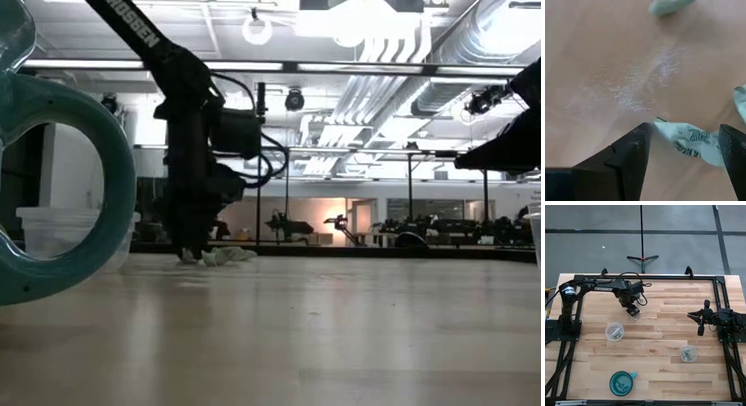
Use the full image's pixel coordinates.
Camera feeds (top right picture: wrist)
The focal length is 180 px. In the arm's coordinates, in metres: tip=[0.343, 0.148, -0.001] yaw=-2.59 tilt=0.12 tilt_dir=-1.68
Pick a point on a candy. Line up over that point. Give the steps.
Candy: pixel (712, 150)
Spot straight below the gripper: (687, 133)
Offset right in the picture ≈ 0.013 m
Offset up in the picture ≈ -0.007 m
Picture right, in the arm's axes = (cos(yaw), sin(yaw)) = (cos(-2.59), sin(-2.59)) = (-0.852, -0.524)
Picture up, in the arm's axes = (-sin(yaw), cos(yaw)) = (0.524, -0.852)
Move = offset right × picture right + offset up × picture up = 0.013 × (-0.852, -0.524) + (-0.007) × (0.524, -0.852) = (-0.015, -0.001) m
Target = tip + move = (0.343, 0.148) + (-0.015, -0.001) = (0.328, 0.147) m
Distance to move = √((-0.015)² + (-0.001)²) = 0.015 m
Already lined up (within 0.02 m)? 0.015 < 0.02, so yes
